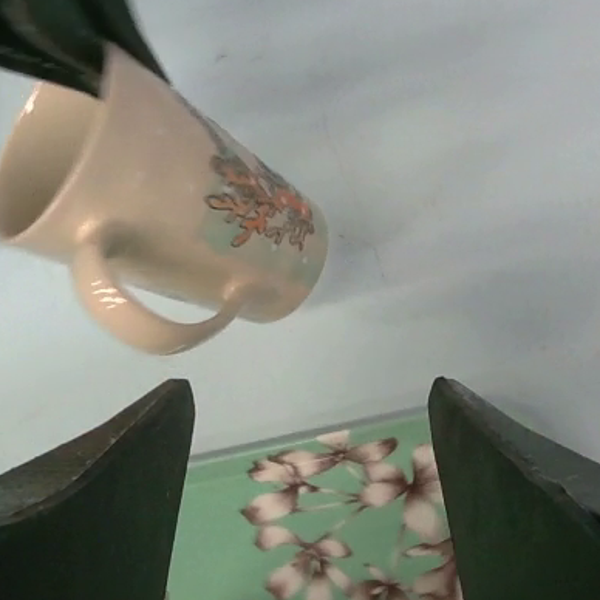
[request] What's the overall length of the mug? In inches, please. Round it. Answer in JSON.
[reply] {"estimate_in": 6}
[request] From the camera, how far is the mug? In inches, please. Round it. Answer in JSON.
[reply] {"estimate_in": 9}
